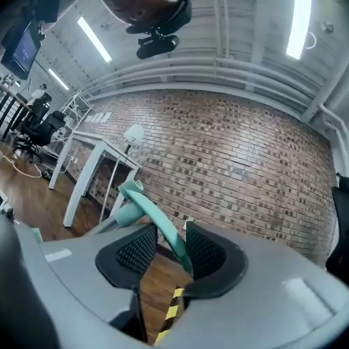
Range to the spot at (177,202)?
The range from the camera to the spot at (177,202) is 1003 mm.
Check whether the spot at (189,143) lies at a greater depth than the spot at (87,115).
no
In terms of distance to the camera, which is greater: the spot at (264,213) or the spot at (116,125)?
Comparing the spot at (264,213) with the spot at (116,125), the object at greater depth is the spot at (116,125).
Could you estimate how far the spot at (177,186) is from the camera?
From the viewpoint of this photo, the spot at (177,186) is 1056 mm away.
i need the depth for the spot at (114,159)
The z-distance from the camera to the spot at (114,159) is 1035 mm.
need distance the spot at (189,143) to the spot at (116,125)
The distance separating the spot at (189,143) and the spot at (116,125) is roughly 1397 mm.
